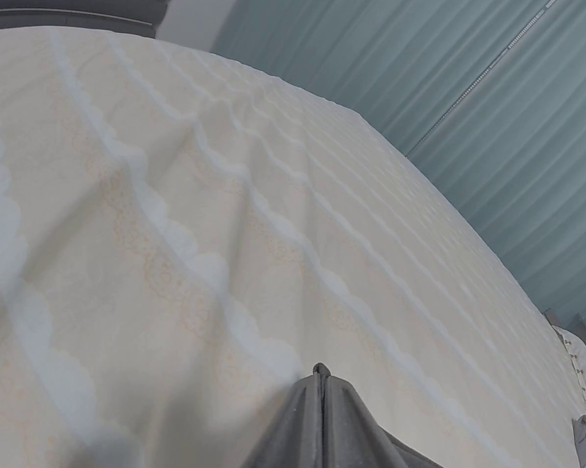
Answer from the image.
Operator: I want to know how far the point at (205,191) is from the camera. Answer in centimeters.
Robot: I'd estimate 16.6 centimeters.
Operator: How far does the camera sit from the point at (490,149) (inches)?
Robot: Approximately 41.1 inches.
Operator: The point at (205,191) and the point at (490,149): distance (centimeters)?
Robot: 143.3 centimeters
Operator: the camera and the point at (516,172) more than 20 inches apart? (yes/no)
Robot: yes
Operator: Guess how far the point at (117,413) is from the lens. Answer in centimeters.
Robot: About 6.5 centimeters.
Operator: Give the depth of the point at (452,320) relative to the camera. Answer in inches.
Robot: I'd say 9.5 inches.
